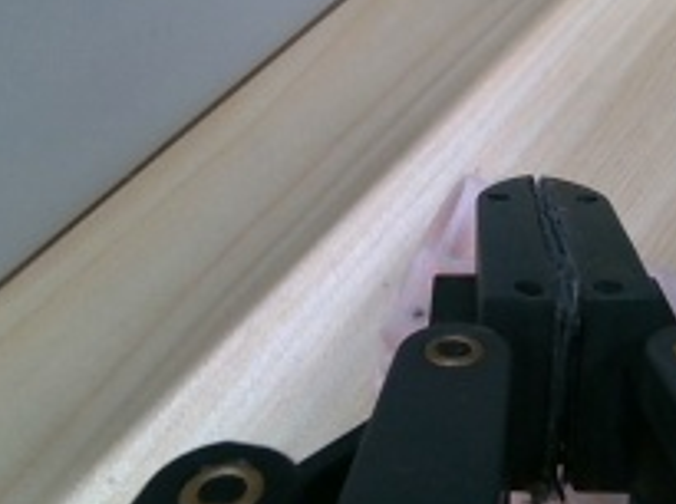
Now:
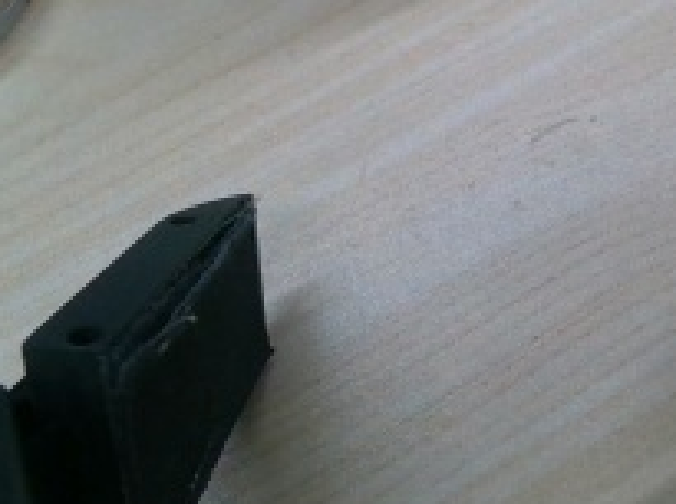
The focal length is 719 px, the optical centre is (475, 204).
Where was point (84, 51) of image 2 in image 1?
out of view
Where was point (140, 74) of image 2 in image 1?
out of view
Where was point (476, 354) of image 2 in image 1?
out of view
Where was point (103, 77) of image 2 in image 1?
out of view
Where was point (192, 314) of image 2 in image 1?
on the gripper
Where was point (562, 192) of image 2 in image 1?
out of view
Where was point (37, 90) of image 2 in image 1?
out of view
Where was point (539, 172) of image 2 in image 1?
out of view
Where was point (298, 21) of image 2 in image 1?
out of view
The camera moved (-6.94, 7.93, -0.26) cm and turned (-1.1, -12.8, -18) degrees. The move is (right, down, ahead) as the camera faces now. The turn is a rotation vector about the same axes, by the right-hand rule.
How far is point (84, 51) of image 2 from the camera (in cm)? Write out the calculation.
Match in image 1: out of view, so can't triangulate
Estimated depth ≈ 12.8 cm
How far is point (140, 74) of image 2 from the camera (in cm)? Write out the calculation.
Match in image 1: out of view, so can't triangulate
Estimated depth ≈ 12.6 cm
